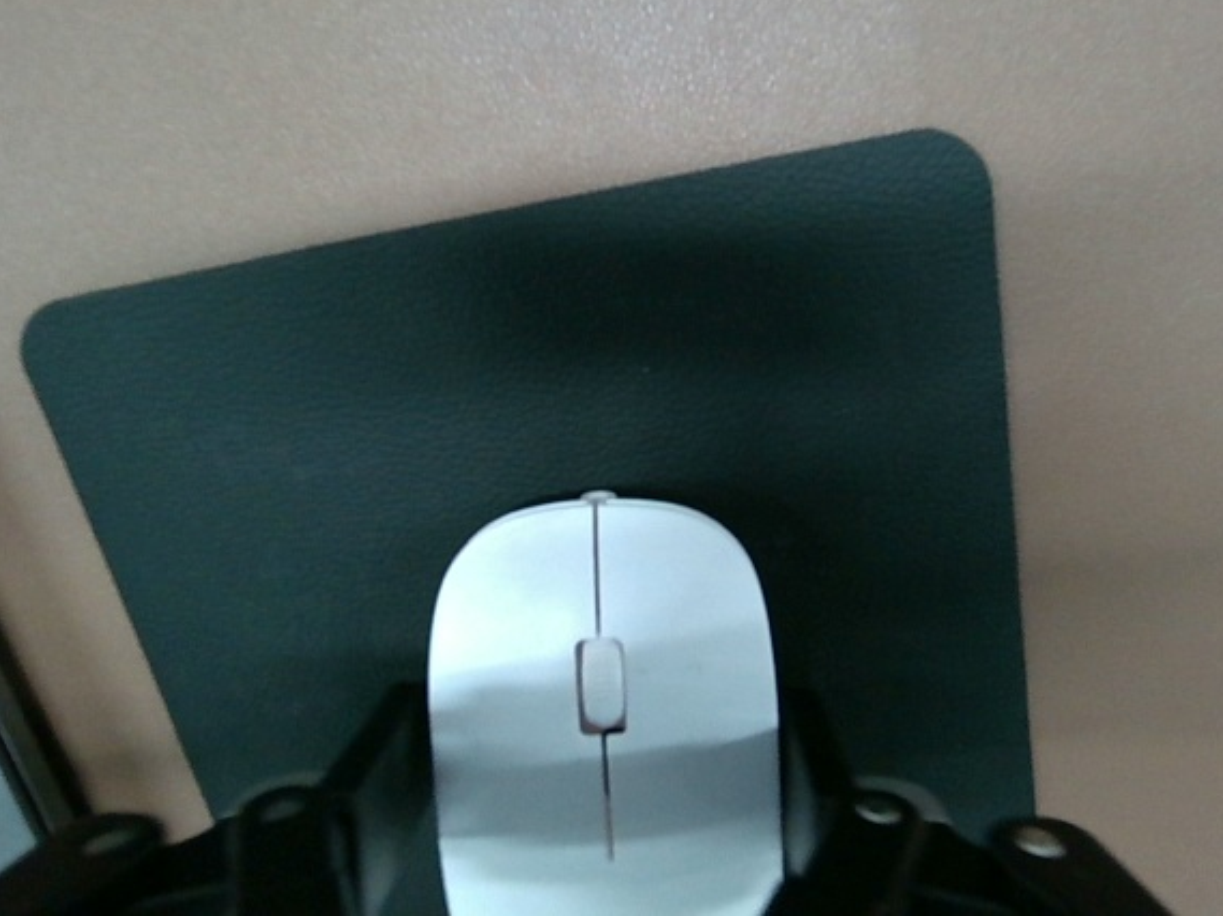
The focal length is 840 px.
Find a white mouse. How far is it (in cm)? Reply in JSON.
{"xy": [602, 691], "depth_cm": 14.0}
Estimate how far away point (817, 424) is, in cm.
14.0
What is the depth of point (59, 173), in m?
0.132
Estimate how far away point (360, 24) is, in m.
0.125
